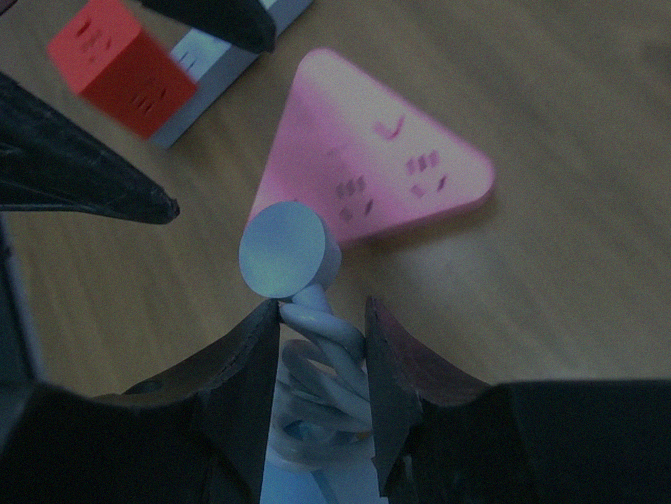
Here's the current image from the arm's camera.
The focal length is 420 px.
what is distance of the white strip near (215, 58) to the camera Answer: Somewhere near 0.306m.
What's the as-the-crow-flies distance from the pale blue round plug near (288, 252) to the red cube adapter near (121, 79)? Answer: Straight line: 0.200m.
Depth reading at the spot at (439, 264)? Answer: 0.243m or so.
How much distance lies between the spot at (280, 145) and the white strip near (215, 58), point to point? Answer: Estimated: 0.113m.
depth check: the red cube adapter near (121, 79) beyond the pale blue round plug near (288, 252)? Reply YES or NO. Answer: YES
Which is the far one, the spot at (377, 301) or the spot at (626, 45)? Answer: The spot at (626, 45) sits farther back.
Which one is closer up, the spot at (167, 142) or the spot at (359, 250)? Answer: The spot at (359, 250) is closer to the camera.
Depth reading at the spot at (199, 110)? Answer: It's about 0.327m away.
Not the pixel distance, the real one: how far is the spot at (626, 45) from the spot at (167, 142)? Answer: Estimated: 0.318m.
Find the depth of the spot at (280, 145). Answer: I'd say 0.249m.
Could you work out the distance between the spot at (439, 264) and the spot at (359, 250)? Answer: Estimated: 0.051m.
